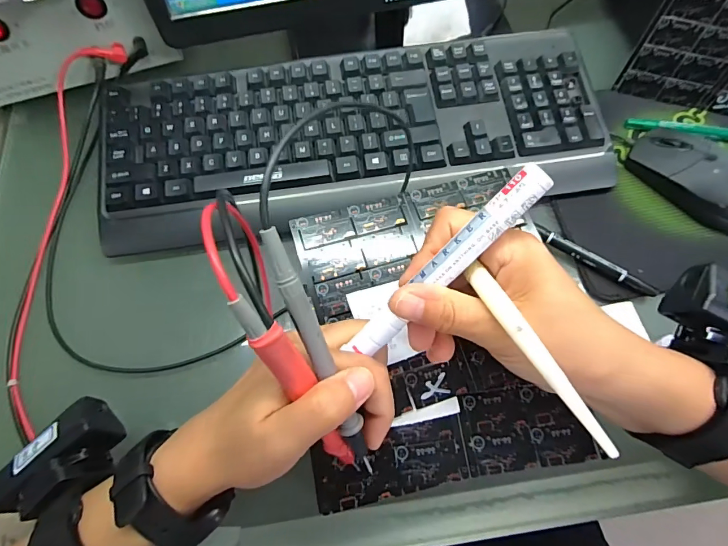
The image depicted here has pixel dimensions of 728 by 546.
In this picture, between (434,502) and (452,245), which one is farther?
(434,502)

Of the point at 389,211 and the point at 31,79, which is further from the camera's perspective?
the point at 31,79

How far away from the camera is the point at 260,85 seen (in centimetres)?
36.8

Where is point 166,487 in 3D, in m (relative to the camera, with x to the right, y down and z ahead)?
(-0.099, 0.107, 0.209)

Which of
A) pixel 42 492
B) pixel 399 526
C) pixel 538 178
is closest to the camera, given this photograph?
pixel 538 178

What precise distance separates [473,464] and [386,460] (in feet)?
0.171

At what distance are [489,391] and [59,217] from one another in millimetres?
371

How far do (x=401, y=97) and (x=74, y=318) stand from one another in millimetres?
322

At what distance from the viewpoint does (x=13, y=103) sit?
0.401 m

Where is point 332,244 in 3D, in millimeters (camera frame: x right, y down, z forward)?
(-22, -19, 282)

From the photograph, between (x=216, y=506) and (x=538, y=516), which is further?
(x=538, y=516)

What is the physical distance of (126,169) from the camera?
0.344 meters

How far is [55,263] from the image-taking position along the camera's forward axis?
343 millimetres

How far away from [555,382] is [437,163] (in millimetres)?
232

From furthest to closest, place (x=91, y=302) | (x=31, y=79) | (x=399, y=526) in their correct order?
(x=31, y=79)
(x=91, y=302)
(x=399, y=526)

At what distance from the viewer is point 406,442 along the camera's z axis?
0.255m

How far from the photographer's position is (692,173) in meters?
0.338

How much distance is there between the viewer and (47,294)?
334 millimetres

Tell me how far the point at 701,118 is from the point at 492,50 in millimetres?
214

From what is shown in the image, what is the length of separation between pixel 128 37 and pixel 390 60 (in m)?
0.240

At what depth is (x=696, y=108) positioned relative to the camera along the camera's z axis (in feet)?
1.309

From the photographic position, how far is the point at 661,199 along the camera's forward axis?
0.362 meters

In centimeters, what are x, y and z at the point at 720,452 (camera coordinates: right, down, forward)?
(17.1, 8.6, 20.1)
